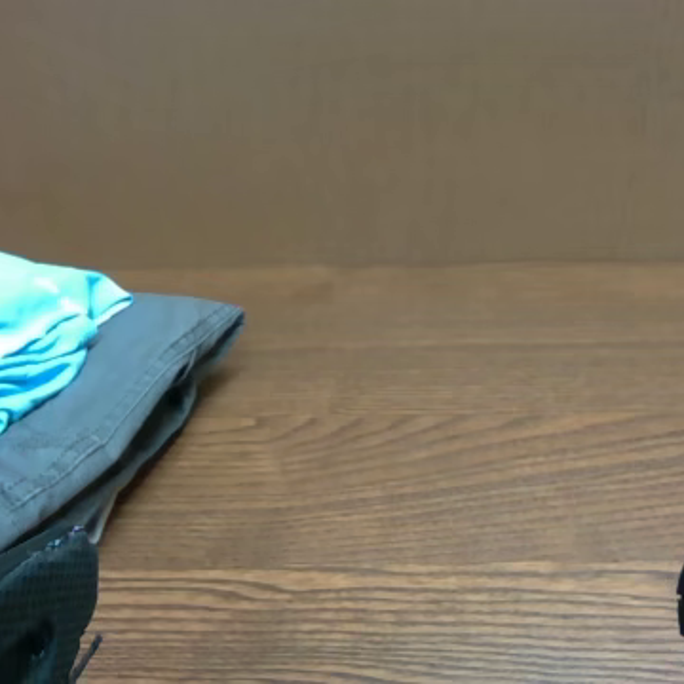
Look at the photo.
Operator: Would panning the wrist camera slightly right bring the grey garment @ (73,453) nearer the image centre?
Robot: No
Operator: Would the centre of the photo get closer to the grey garment @ (73,453) if the grey garment @ (73,453) were nudged slightly leftward?
Robot: No
